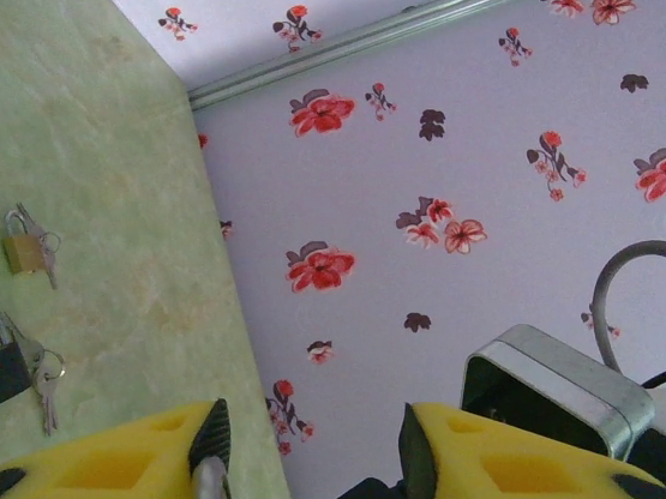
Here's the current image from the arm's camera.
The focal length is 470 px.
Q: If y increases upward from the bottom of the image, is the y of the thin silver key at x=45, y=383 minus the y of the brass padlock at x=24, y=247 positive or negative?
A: Negative
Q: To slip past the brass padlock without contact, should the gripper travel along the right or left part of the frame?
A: Right
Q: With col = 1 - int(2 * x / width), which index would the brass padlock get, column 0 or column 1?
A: Column 1
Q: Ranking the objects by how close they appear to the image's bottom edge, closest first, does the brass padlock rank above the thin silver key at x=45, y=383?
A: No
